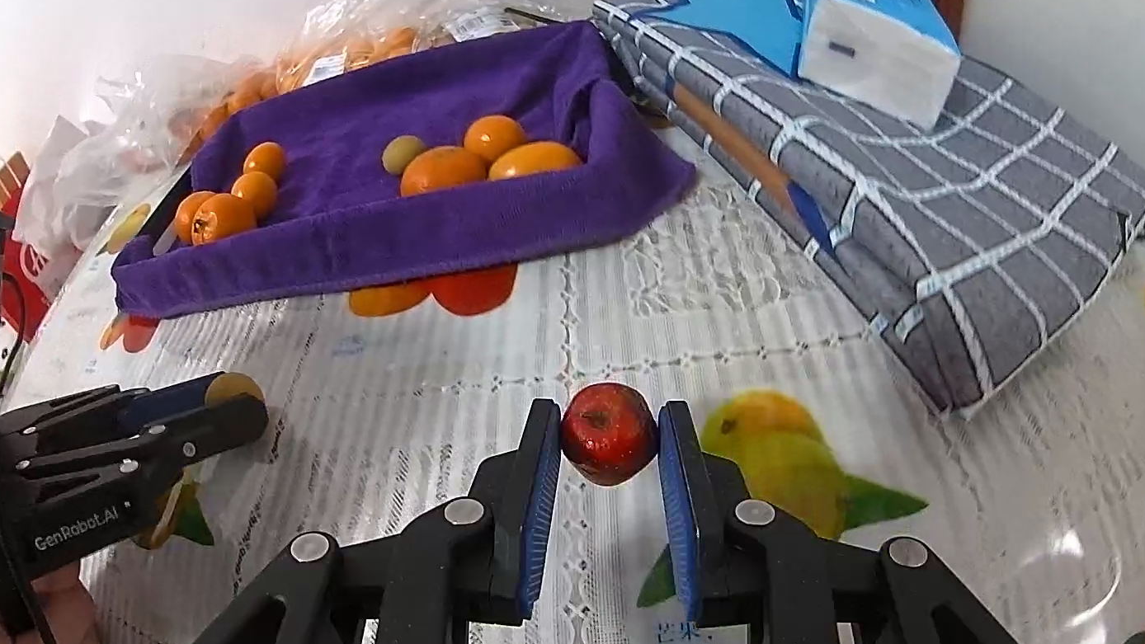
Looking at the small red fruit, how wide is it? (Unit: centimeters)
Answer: 2.2 centimetres
